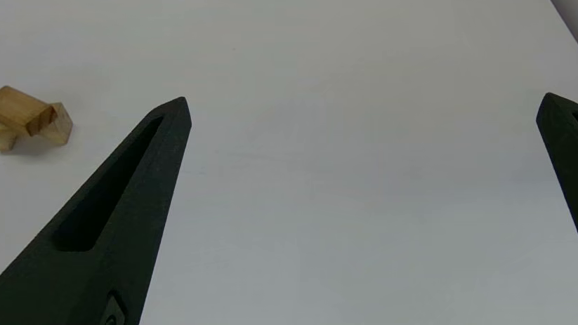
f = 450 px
Q1. What depth does the camera see point 11,227 at, in centimeters?
A1. 36.7 centimeters

Q2. Compare point 95,156 with point 201,51: which one is closer to the camera?
A2. point 95,156

Q3. Say how far point 467,217 is from point 95,156. Give it in centimeters.
A3. 32.1 centimeters

Q4. How far from the camera would you say point 520,249 is, in centimeters?
A4. 32.8 centimeters

Q5. Guess how far point 132,35 is from the lens. Give it in centimeters.
A5. 54.4 centimeters

Q6. What distance is point 492,129 from the camera at, in centimeters?
A6. 41.2 centimeters

